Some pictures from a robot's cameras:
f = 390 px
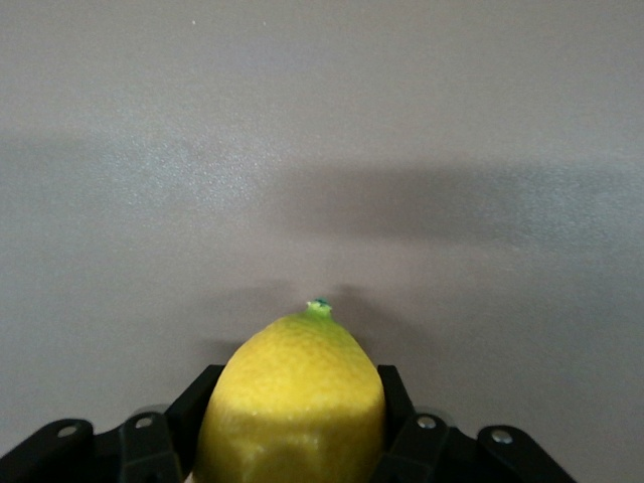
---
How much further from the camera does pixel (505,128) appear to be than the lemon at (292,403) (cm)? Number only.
3.9

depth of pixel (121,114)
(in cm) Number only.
16.1

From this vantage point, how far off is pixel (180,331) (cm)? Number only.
17.3

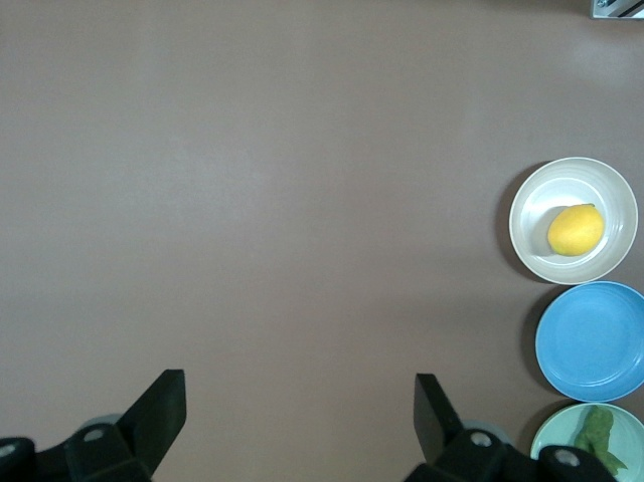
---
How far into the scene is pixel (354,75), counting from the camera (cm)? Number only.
60.7

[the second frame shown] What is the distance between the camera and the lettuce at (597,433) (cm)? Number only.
62.0

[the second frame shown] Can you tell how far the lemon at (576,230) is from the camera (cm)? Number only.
56.4

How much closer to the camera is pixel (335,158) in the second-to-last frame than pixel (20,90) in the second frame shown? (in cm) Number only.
45.4

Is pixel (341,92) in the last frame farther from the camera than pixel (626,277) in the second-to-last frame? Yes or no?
yes

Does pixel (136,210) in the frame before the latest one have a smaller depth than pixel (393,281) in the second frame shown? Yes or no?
yes

